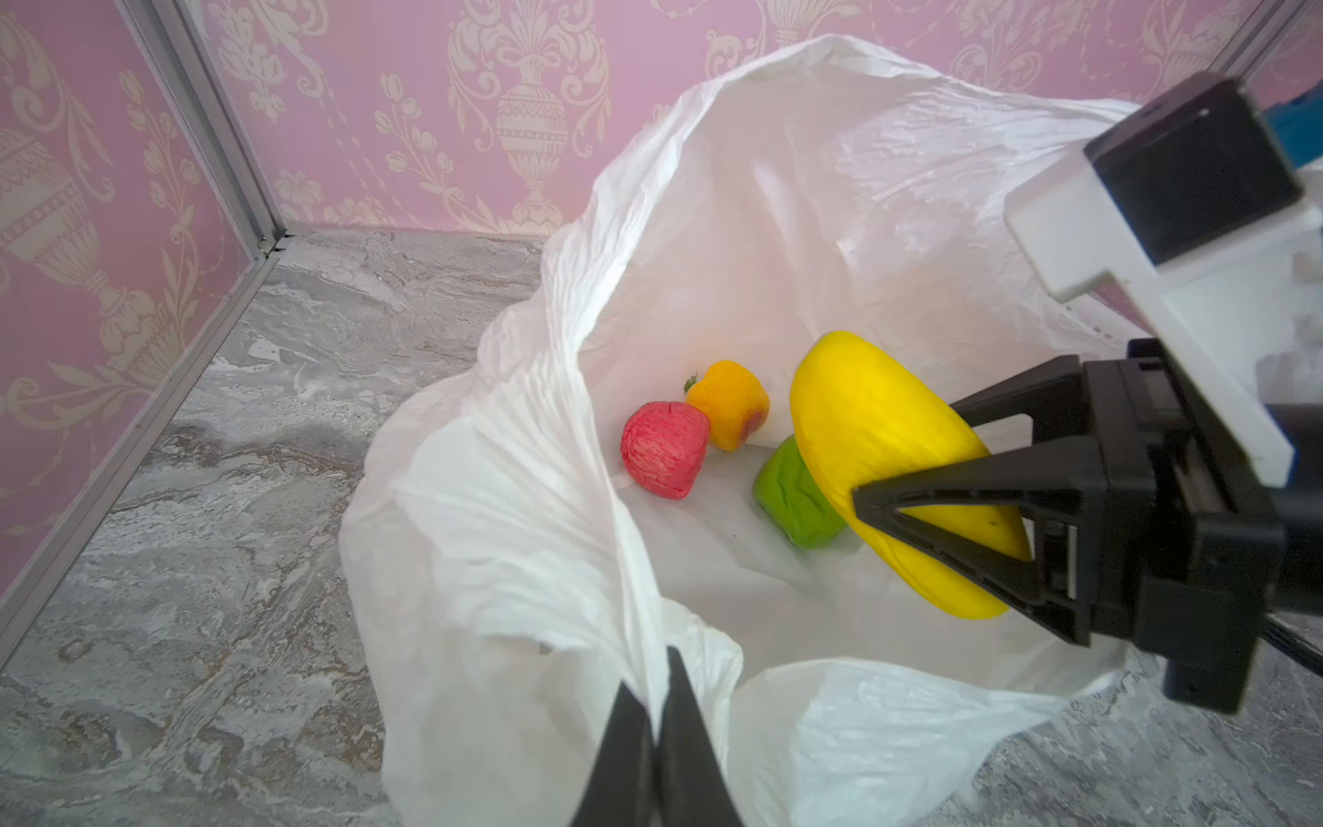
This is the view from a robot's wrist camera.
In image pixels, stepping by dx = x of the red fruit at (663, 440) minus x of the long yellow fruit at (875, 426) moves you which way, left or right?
Left.
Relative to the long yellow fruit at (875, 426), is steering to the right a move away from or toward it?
Toward.
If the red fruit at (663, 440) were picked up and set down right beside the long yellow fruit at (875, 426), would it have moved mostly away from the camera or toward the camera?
Toward the camera.
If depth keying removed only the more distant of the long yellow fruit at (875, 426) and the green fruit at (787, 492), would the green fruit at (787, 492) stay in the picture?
No.
